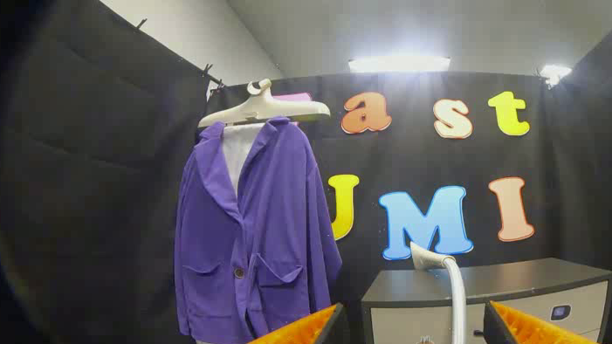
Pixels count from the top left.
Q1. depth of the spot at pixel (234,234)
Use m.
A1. roughly 0.582 metres

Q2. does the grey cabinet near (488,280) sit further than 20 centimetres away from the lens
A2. yes

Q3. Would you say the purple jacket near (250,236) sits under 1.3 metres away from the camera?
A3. yes

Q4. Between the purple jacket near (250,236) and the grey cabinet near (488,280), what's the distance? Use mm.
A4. roughly 498 millimetres

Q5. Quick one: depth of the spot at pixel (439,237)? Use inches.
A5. roughly 36.8 inches

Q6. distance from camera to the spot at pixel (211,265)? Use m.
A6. roughly 0.579 metres

